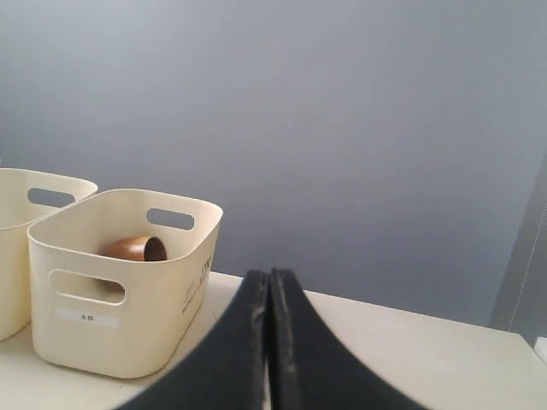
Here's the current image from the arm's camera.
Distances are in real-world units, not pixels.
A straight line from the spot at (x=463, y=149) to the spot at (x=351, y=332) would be forty-five centimetres long.
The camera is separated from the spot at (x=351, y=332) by sixty centimetres.
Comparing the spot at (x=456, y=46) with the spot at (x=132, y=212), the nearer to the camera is the spot at (x=132, y=212).
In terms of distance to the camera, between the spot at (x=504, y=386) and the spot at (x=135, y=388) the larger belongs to the spot at (x=504, y=386).
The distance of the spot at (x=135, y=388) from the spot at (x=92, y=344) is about six centimetres.
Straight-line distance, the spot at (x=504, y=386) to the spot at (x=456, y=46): fifty-eight centimetres.
